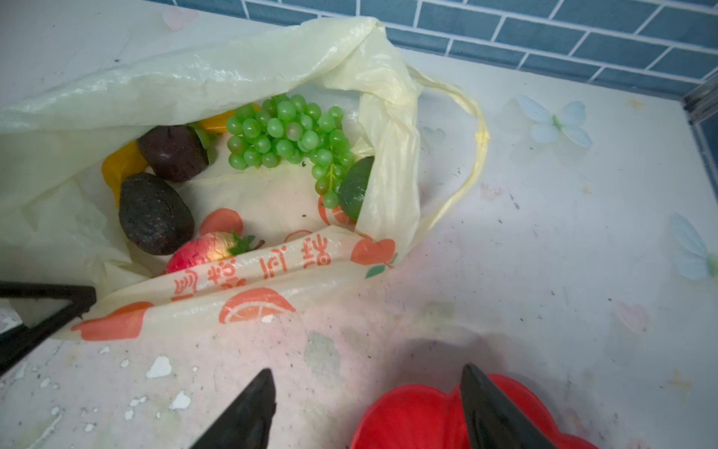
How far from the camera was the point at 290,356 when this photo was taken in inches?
9.44

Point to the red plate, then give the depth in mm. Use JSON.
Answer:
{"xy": [419, 424], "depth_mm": 205}

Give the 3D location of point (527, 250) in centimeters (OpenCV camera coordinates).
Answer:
(19.4, 2.0, 29.6)

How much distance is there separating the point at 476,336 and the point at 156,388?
304mm

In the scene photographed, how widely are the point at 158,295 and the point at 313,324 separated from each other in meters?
0.137

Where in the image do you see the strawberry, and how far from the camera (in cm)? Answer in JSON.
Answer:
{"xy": [202, 249], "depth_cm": 22.0}

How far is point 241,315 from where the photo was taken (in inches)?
7.67

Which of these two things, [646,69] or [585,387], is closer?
[585,387]

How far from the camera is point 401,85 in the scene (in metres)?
0.190

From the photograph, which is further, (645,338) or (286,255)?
(645,338)

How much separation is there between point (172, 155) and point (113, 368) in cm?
19.2

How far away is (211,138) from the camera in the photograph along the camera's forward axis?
12.17 inches

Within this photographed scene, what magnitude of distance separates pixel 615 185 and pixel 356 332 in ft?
1.274

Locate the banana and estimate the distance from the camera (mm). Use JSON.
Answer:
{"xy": [125, 164], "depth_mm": 264}

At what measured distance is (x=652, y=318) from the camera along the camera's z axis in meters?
0.278

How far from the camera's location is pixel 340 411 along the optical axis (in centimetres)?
22.7

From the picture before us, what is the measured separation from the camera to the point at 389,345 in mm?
250

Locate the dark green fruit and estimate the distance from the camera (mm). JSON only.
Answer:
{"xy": [355, 187], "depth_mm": 257}

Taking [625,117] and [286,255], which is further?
[625,117]

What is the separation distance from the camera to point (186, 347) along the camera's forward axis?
236 millimetres

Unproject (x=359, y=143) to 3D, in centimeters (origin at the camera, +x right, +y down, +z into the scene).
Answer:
(-0.3, -10.0, 30.7)
